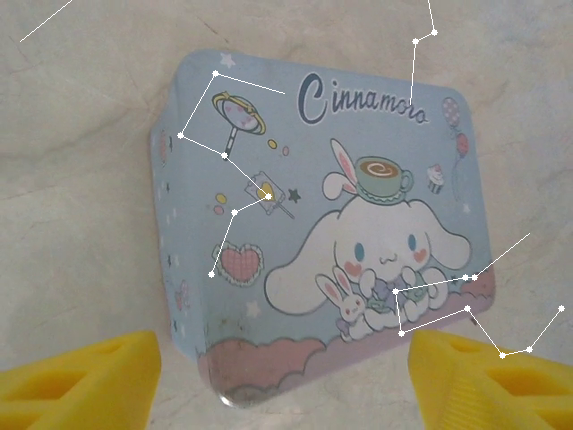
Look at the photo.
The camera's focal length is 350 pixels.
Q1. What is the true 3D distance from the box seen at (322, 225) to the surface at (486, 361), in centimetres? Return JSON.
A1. {"answer_cm": 8.2}

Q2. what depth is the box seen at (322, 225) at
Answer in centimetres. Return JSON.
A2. {"answer_cm": 14.5}

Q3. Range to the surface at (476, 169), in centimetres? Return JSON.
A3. {"answer_cm": 20.5}

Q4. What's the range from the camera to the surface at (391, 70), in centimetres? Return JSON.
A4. {"answer_cm": 29.4}

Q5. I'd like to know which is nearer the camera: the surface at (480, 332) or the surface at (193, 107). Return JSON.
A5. {"answer": "surface at (193, 107)"}

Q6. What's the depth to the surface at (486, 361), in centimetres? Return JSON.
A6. {"answer_cm": 7.1}

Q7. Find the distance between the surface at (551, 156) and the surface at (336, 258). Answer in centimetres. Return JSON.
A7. {"answer_cm": 42.7}

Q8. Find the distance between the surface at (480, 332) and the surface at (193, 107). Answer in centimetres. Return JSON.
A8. {"answer_cm": 31.8}

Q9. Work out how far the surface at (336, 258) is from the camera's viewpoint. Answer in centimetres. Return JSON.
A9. {"answer_cm": 14.7}

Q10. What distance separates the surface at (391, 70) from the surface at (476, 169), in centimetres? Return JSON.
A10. {"answer_cm": 13.2}

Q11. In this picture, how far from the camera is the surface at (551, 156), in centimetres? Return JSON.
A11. {"answer_cm": 42.7}

